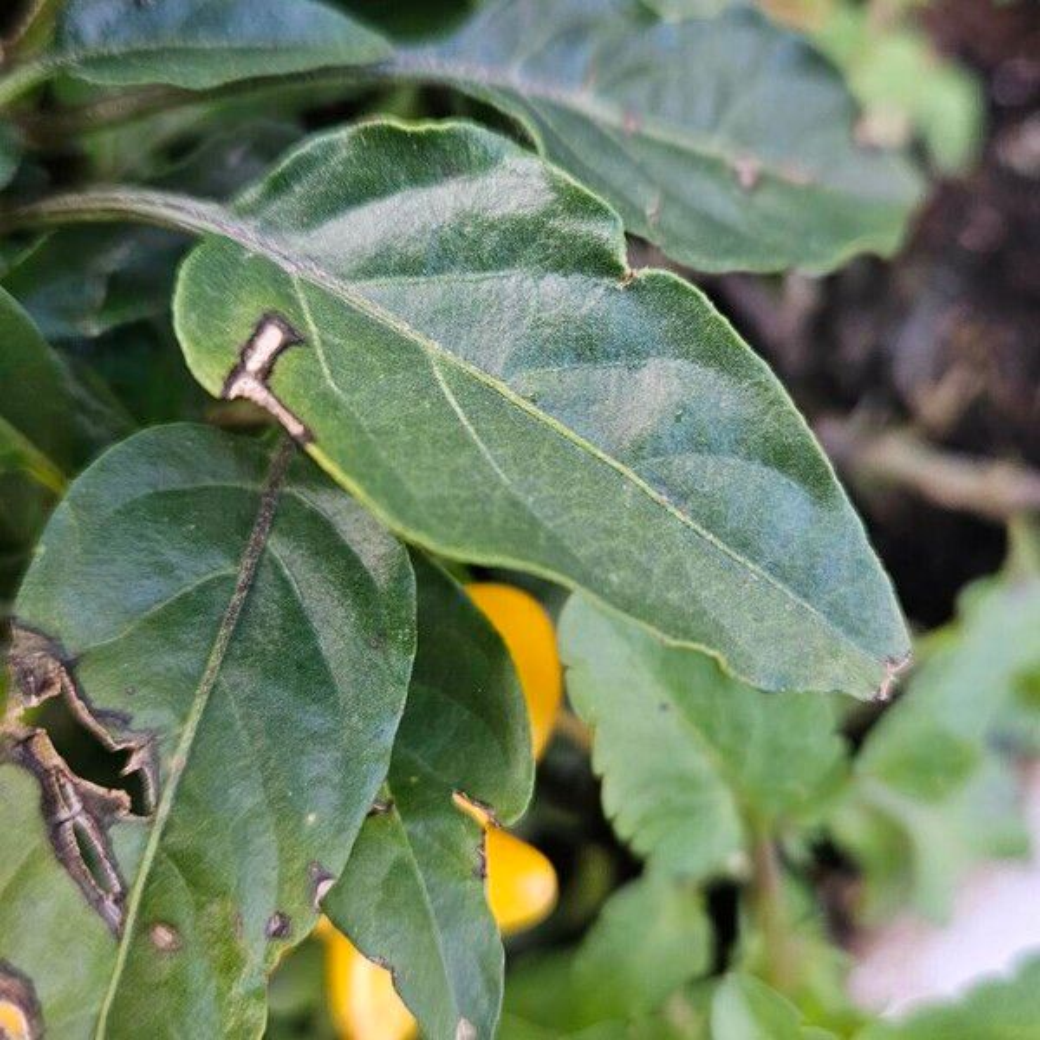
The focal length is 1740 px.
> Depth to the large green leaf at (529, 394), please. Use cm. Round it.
14 centimeters.
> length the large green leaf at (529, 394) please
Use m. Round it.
0.08 meters.
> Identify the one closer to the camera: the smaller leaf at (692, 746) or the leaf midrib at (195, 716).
The leaf midrib.
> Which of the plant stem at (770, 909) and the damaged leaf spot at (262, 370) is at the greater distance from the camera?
The plant stem.
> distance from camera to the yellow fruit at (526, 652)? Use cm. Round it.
19 centimeters.
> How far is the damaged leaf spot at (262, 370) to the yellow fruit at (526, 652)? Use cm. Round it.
6 centimeters.
